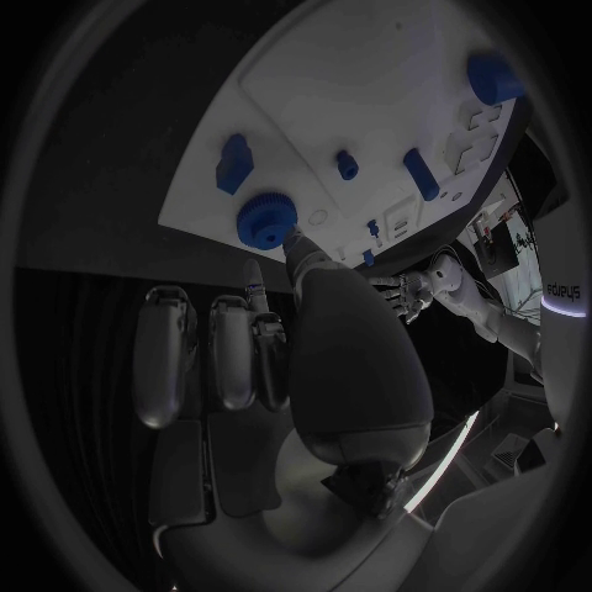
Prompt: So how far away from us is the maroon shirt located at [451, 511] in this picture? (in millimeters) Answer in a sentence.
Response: I don't see the maroon shirt anywhere in the frame.

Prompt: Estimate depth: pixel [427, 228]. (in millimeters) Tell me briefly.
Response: Maybe 303 mm.

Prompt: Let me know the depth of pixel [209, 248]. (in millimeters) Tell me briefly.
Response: Roughly 176 mm from the viewpoint.

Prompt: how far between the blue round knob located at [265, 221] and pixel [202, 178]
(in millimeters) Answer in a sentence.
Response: I'd say 60 mm.

